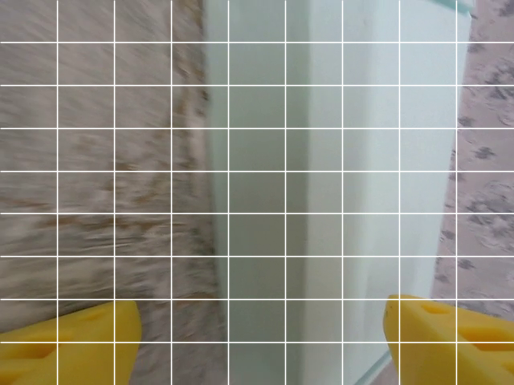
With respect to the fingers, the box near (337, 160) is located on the right.
